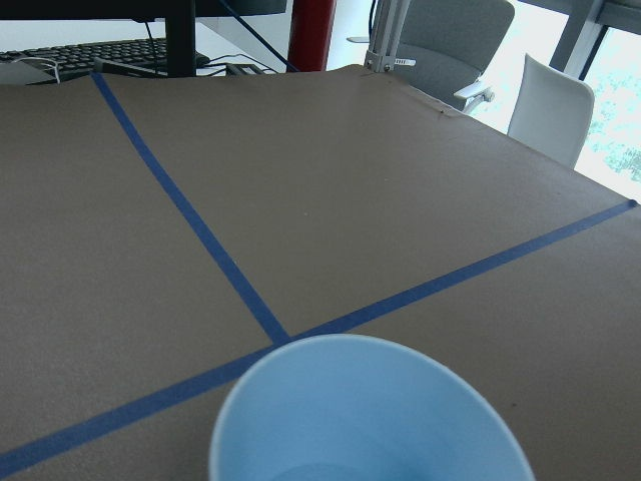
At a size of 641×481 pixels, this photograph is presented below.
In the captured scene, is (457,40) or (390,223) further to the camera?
(457,40)

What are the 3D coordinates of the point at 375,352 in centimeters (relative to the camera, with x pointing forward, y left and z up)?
(16.3, -1.9, -4.0)

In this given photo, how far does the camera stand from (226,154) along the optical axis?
1.337 ft

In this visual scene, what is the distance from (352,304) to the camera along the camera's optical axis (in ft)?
0.905

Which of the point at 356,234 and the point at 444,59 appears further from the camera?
the point at 444,59

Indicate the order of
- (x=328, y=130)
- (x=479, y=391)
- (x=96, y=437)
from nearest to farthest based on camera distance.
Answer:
(x=96, y=437) → (x=479, y=391) → (x=328, y=130)

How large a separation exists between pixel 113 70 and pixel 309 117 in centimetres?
32.9

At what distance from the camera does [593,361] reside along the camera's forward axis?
0.878 feet

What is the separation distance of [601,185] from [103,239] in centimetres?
47.2

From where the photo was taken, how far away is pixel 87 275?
10.29 inches

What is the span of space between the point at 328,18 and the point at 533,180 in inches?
15.84

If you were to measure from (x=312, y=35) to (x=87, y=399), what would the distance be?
2.040 feet

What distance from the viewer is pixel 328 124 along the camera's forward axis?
1.642 feet

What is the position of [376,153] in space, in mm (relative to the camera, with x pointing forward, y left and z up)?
(459, -55, 84)

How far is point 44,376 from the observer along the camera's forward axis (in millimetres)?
206

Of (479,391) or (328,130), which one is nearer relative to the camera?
(479,391)

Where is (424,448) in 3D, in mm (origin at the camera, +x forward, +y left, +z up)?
(169, -38, -77)

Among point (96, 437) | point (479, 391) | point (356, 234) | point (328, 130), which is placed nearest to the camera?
point (96, 437)

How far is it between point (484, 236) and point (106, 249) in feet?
0.886

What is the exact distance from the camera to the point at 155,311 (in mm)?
248

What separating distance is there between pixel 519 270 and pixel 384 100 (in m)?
0.339

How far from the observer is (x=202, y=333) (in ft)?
0.787

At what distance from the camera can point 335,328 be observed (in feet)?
0.847
